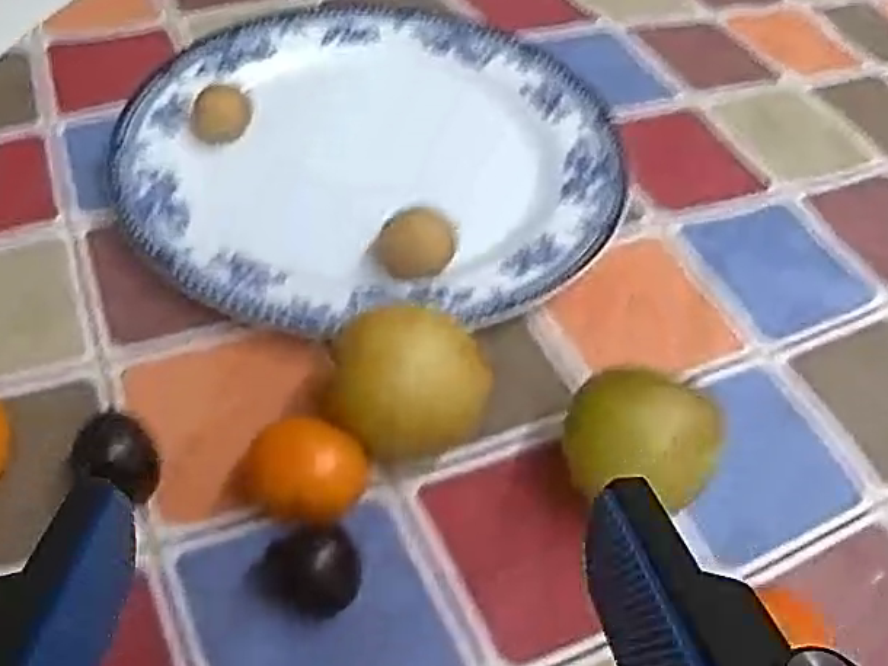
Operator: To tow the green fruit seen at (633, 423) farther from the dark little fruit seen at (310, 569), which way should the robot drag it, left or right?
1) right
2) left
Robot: 1
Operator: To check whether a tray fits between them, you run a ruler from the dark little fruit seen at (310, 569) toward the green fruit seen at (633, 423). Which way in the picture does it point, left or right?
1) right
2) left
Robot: 1
